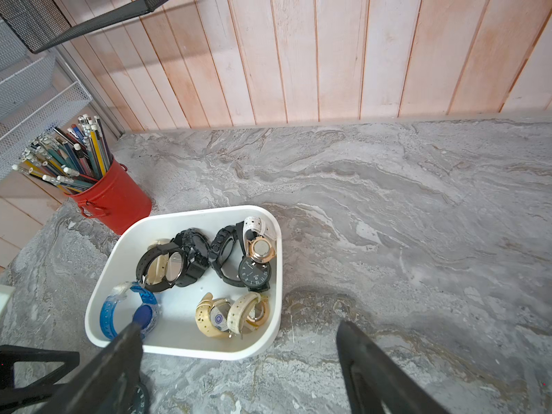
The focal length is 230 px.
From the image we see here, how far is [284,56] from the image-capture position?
430mm

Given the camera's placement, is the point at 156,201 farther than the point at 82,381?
Yes

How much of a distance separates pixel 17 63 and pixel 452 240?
2.764 ft

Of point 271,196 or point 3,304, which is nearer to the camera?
point 3,304

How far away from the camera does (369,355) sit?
0.250 ft

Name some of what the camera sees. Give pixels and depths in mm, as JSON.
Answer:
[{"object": "storage box", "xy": [204, 352], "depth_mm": 213}]

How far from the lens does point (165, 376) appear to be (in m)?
0.269

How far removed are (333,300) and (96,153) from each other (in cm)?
39.1

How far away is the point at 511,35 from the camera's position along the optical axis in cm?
34.5

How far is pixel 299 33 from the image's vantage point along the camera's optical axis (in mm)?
401

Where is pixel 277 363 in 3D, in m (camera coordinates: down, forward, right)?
(0.161, 0.261, 0.000)

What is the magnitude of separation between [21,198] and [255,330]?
64.7cm

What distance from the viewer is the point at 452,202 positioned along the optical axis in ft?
1.103

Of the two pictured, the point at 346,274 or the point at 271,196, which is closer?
the point at 346,274

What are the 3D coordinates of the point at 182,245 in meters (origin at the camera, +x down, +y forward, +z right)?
(0.055, 0.341, -0.146)

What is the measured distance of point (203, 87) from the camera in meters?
0.516

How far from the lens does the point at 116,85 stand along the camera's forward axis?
57.6 centimetres

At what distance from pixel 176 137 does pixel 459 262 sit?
0.596 meters
